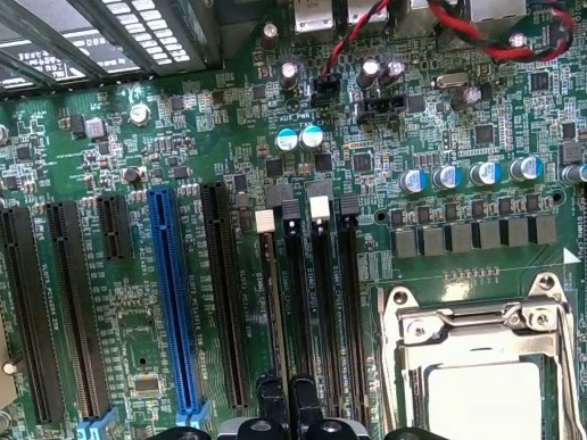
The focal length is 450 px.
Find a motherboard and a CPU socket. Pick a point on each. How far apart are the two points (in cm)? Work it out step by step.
Motherboard: pixel (149, 329), depth ≈ 18.5 cm
CPU socket: pixel (478, 379), depth ≈ 17.2 cm
Gap across the image ≈ 13.1 cm
Depth gap = 18.5 - 17.2 = 1.3 cm
Total distance = sqrt(gap across the image^2 + depth gap^2) = sqrt(13.1^2 + 1.3^2) = 13.2 cm
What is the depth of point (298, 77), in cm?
16.6
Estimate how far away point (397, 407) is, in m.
0.178
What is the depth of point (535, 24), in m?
0.159
